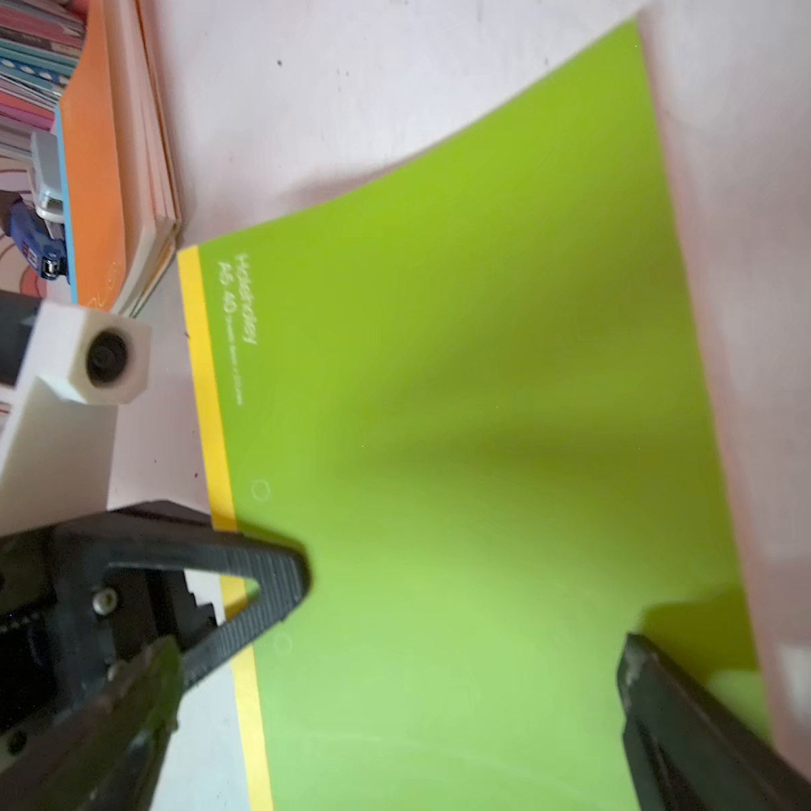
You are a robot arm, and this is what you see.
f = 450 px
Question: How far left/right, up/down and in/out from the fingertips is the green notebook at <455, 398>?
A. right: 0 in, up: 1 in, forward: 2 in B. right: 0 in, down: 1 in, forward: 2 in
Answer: A.

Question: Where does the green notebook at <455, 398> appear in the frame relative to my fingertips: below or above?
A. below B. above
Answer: B.

